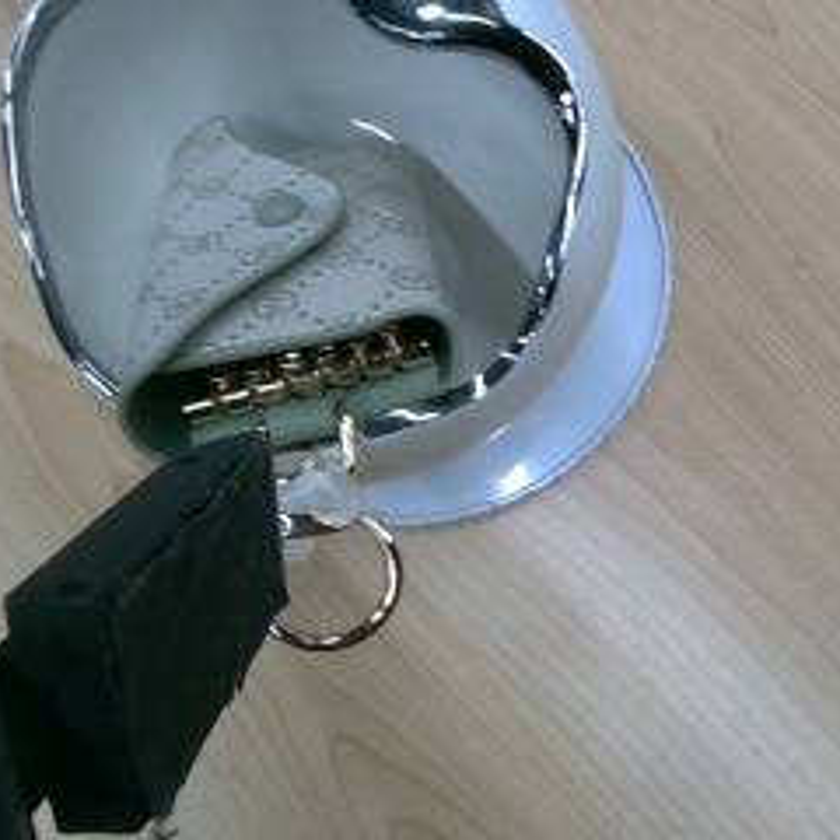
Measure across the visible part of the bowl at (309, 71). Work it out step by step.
True size ≈ 17.4 cm
Edges: (29, 262), (666, 262)
Apparent size = 666 − 29 = 637 px
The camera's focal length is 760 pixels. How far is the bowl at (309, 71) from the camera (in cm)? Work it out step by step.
Depth = focal length × true size / apparent size = 760 × 17.4 / 637 = 20.8 cm
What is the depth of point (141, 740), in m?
0.065
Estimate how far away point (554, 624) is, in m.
0.225
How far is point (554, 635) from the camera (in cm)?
22.4
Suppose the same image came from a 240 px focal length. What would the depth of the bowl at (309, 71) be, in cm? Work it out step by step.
Depth = focal length × true size / apparent size = 240 × 17.4 / 637 = 6.6 cm
